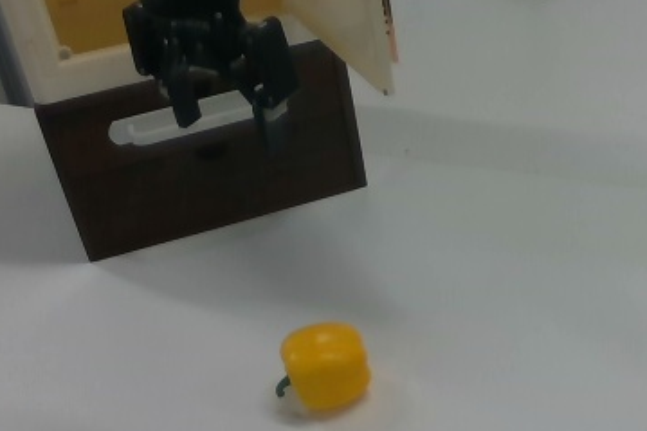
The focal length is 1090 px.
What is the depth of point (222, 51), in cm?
80.6
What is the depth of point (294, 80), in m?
0.809
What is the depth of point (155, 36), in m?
0.865
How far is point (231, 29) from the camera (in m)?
0.792
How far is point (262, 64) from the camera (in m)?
0.786
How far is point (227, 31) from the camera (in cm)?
79.2
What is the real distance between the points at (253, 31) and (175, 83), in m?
0.127
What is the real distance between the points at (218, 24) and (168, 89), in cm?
10.3
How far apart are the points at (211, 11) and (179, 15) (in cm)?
2.3
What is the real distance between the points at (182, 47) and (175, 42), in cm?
1.1
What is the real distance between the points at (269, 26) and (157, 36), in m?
0.129
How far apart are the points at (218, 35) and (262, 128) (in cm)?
7.8
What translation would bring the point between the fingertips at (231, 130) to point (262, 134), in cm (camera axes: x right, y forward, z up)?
3.0, -3.9, -0.6
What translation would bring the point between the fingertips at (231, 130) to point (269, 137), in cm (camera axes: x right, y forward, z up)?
3.5, -3.5, -0.8
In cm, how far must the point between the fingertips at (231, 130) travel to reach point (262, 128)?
5.2
